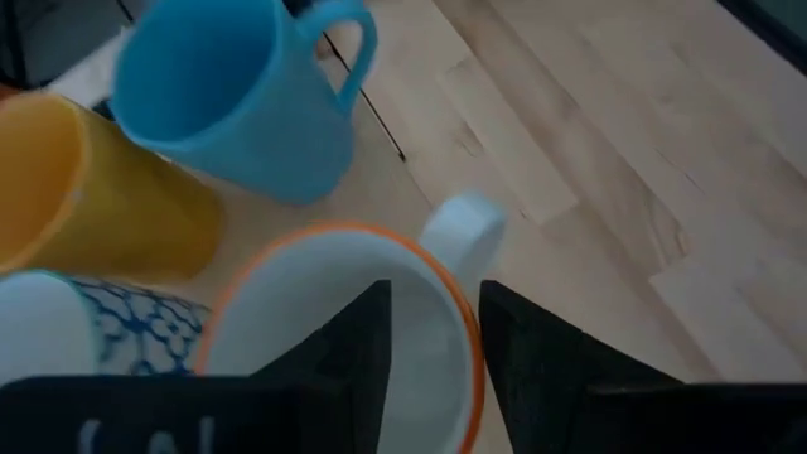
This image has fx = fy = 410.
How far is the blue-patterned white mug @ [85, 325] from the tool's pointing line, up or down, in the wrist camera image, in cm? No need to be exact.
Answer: 2 cm down.
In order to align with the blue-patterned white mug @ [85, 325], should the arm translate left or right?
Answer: Left.
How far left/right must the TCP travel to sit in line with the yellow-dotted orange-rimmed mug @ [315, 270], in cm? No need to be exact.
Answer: 4 cm left.
